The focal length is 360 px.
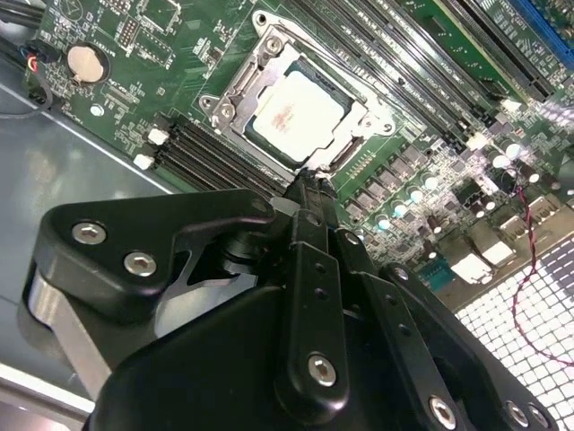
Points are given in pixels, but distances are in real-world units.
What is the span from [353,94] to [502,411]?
169 mm

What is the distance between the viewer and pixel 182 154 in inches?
8.93

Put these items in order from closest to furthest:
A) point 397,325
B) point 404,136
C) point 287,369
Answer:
point 287,369, point 397,325, point 404,136

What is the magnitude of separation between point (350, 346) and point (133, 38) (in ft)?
0.65

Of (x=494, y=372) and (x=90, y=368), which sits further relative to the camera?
(x=494, y=372)

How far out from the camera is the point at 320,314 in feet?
0.25

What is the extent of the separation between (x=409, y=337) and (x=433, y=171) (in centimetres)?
17.0

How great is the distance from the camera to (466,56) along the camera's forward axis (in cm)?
17.4

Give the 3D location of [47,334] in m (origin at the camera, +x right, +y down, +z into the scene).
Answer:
(-0.051, 0.026, 0.075)

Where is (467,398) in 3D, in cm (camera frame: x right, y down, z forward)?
(4.4, 4.4, 8.4)

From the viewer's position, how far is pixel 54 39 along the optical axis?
0.650 feet

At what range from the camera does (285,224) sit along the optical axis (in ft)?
0.39

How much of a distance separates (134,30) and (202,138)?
0.07 meters

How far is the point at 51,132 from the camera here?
213mm

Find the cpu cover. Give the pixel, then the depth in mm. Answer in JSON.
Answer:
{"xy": [239, 87], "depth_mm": 200}

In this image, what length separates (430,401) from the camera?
0.213 ft

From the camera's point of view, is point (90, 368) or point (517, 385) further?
point (517, 385)

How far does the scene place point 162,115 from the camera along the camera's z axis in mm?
204
